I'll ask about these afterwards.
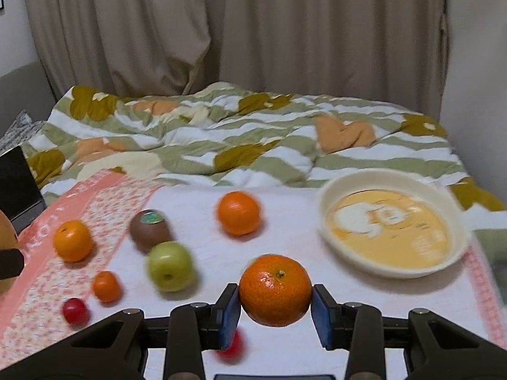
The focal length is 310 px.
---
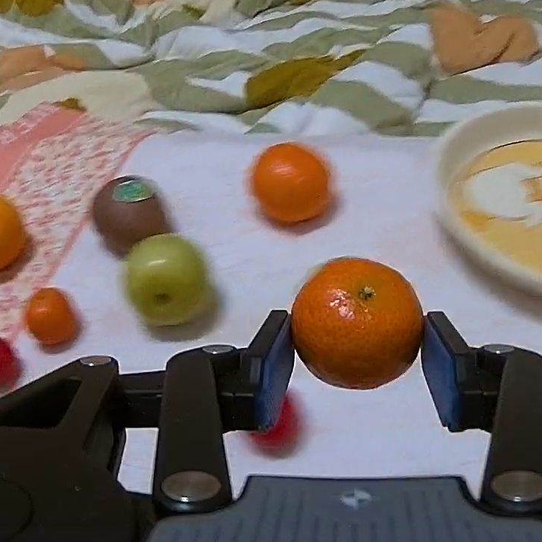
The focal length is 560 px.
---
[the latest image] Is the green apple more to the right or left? left
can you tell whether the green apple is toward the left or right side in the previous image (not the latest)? left
